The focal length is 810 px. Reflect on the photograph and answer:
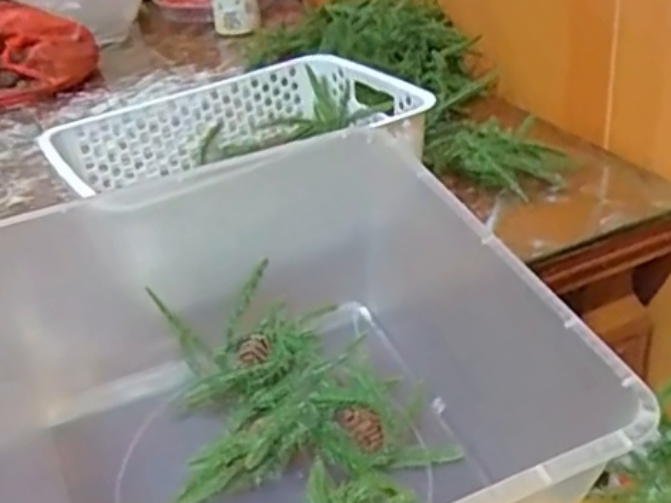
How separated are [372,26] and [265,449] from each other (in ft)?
2.305

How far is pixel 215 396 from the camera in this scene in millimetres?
559

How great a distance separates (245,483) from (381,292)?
0.793 feet

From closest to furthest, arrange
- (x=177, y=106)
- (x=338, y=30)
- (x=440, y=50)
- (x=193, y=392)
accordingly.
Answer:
(x=193, y=392), (x=177, y=106), (x=440, y=50), (x=338, y=30)

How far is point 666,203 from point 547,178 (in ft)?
0.366

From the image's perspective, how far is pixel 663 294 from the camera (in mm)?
834

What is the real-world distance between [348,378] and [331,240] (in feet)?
0.510

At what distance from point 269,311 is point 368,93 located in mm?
280

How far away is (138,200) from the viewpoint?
564 mm

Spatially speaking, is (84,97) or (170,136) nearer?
(170,136)

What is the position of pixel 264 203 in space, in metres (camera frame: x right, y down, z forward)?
(-0.055, -0.037, 0.616)

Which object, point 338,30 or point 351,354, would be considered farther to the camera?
point 338,30

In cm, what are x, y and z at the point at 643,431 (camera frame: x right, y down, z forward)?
(14.0, 8.2, 37.2)

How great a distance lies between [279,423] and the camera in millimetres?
503

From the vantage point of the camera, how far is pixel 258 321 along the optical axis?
60.4 cm

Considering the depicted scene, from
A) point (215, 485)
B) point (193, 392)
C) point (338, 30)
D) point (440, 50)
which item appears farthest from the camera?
point (338, 30)

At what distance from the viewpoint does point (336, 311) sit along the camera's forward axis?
0.633 meters

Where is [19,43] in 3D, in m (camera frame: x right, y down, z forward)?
(-0.494, -0.325, 1.243)

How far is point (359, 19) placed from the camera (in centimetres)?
108.1

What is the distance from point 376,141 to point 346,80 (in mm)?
249

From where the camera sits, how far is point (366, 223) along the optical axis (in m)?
0.649

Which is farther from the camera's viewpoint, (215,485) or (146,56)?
(146,56)

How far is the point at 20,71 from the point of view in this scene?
4.038 feet
